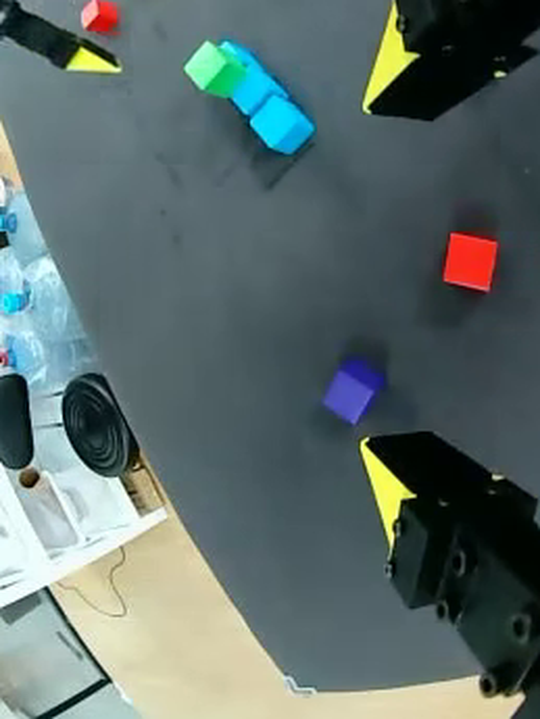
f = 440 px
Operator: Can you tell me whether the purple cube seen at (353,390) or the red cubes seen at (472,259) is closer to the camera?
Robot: The red cubes.
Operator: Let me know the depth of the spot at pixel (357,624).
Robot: Approximately 371 millimeters.
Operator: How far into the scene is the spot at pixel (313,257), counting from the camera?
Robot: Approximately 320 millimeters.
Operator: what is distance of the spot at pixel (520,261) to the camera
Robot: Approximately 246 millimeters.
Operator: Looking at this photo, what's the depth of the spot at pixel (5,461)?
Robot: Approximately 1099 millimeters.
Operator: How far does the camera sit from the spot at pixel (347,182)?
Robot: Approximately 292 millimeters.
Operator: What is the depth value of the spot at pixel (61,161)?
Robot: Approximately 448 millimeters.
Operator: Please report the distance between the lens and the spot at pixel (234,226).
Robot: Approximately 348 millimeters.
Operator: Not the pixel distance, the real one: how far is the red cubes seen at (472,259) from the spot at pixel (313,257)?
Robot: Approximately 123 millimeters.
